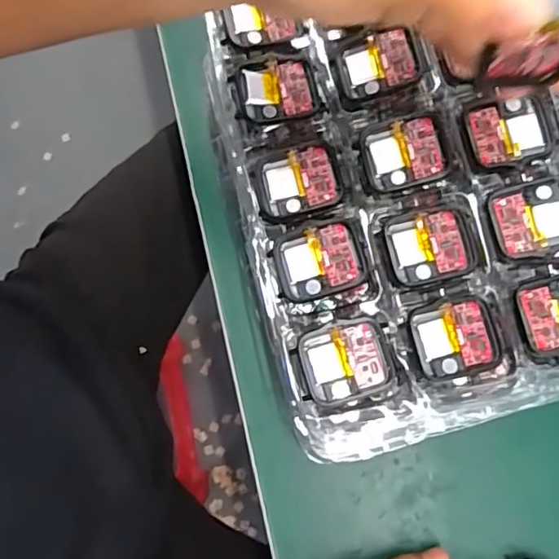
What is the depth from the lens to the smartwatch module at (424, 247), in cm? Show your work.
Opposite edges: (387, 254), (473, 234)
Physical size across the view ≈ 4.4 cm
Size in pixels = √((473 − 387)² + (254 − 234)²) = 88 px
Focal length ≈ 580 px
Depth = focal length × physical size ÷ size in pixels = 580 × 4.4 ÷ 88 = 29.0 cm
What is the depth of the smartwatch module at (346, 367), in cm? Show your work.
Opposite edges: (303, 374), (387, 351)
Physical size across the view ≈ 4.2 cm
Size in pixels = √((387 − 303)² + (374 − 351)²) = 87 px
Depth = focal length × physical size ÷ size in pixels = 580 × 4.2 ÷ 87 = 28.0 cm
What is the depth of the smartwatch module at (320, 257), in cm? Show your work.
Opposite edges: (277, 277), (364, 255)
Physical size across the view ≈ 4.4 cm
Size in pixels = √((364 − 277)² + (277 − 255)²) = 90 px
Depth = focal length × physical size ÷ size in pixels = 580 × 4.4 ÷ 90 = 28.4 cm
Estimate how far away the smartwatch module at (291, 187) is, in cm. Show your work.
Opposite edges: (256, 193), (339, 171)
Physical size across the view ≈ 4.6 cm
Size in pixels = √((339 − 256)² + (193 − 171)²) = 86 px
Depth = focal length × physical size ÷ size in pixels = 580 × 4.6 ÷ 86 = 31.0 cm
